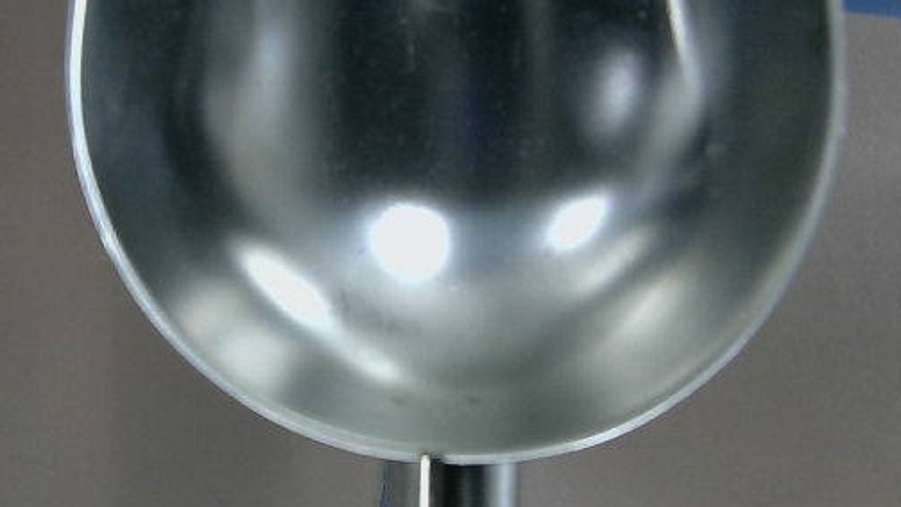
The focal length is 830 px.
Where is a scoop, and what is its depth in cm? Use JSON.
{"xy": [459, 126], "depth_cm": 11.3}
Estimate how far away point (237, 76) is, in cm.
11.3
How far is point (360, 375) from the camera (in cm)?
10.4
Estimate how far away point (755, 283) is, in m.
0.111
